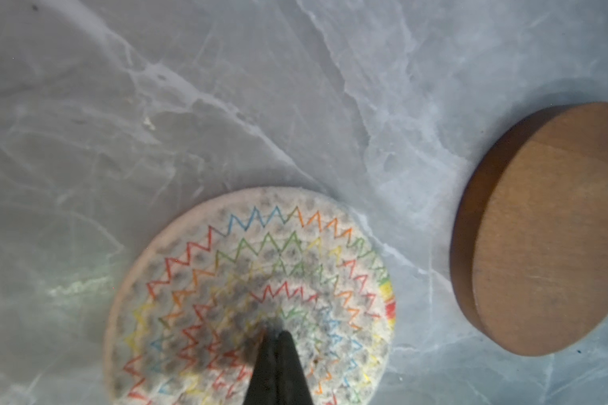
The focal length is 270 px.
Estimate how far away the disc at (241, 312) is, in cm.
9.8
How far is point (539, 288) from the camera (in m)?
0.12
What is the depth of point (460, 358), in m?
0.13
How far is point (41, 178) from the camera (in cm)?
7.6
